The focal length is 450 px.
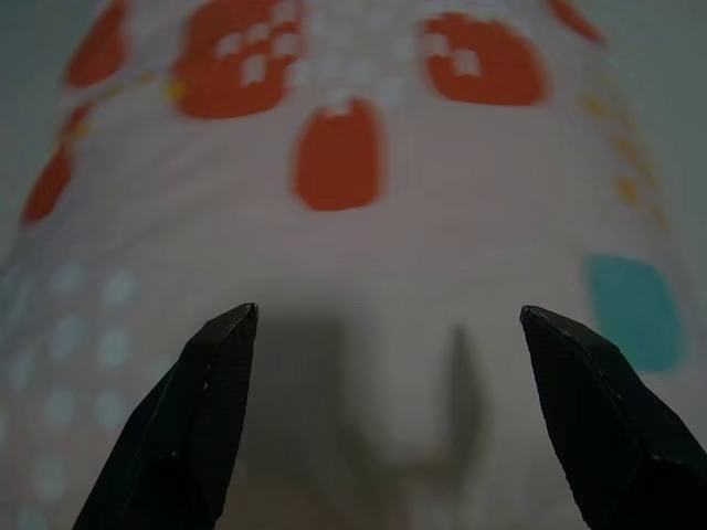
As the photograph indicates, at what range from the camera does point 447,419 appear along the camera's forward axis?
0.152m

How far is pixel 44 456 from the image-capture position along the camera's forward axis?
0.511ft

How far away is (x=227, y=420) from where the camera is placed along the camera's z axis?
85 millimetres

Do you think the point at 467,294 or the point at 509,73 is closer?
the point at 467,294

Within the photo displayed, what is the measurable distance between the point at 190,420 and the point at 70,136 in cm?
20.5

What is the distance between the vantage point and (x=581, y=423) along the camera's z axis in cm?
8.1

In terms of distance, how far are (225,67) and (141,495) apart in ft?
0.651

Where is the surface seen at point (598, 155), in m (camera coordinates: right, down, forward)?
(0.114, -0.049, 0.202)

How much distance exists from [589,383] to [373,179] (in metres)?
0.121

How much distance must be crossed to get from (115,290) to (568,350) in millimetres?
156

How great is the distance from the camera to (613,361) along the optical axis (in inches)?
3.15

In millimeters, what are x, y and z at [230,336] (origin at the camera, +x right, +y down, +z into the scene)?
(-25, 16, 90)

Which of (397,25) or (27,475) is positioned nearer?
(27,475)

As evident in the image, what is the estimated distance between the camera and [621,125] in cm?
22.4

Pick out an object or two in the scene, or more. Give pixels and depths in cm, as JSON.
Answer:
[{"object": "patterned cover", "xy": [365, 222], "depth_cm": 17.3}]

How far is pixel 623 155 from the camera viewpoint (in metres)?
0.211

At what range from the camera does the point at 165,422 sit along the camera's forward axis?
6.8 cm

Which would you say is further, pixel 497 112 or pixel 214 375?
pixel 497 112
